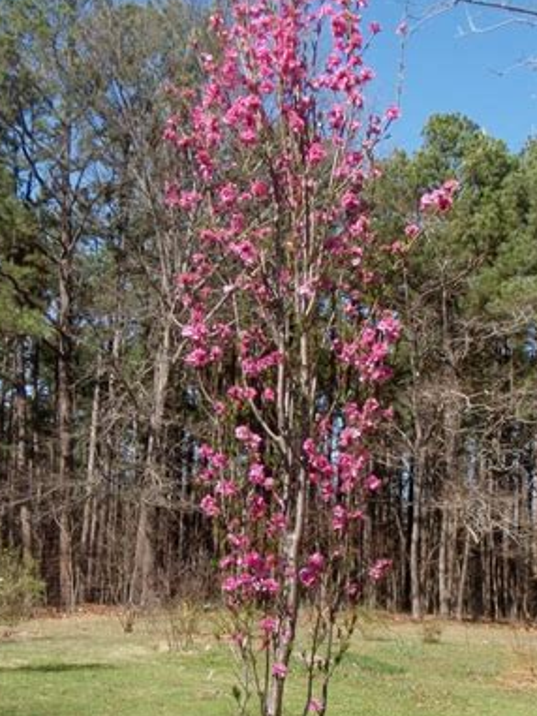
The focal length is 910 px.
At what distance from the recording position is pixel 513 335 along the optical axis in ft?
77.5

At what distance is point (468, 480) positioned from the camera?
23.3 meters

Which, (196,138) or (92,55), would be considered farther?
(92,55)

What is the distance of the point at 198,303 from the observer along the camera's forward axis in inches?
114

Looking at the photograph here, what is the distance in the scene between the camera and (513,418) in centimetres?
2142

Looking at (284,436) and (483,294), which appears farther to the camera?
(483,294)

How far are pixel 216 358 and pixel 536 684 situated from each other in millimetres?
10127

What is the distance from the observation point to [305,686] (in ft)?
28.0

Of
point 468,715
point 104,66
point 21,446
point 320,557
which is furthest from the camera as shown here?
point 21,446

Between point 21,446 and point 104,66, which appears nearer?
point 104,66

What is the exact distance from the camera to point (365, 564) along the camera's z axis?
119 inches

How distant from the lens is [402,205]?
55.1ft

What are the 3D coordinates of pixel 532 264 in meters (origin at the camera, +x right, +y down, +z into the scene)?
(6.41, -2.28, 21.96)

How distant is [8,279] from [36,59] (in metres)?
5.40

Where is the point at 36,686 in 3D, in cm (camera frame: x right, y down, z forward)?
(-252, 358, 979)

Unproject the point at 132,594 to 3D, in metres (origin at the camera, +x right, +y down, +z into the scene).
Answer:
(-2.72, 4.73, 18.01)

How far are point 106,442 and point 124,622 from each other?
26.1 feet

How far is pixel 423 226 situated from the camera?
2930mm

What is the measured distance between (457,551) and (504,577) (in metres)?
2.24

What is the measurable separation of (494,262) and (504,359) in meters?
3.31

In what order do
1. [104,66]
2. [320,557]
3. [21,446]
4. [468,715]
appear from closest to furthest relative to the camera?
[320,557] → [468,715] → [104,66] → [21,446]

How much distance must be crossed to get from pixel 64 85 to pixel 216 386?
20291 mm

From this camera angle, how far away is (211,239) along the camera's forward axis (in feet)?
9.24
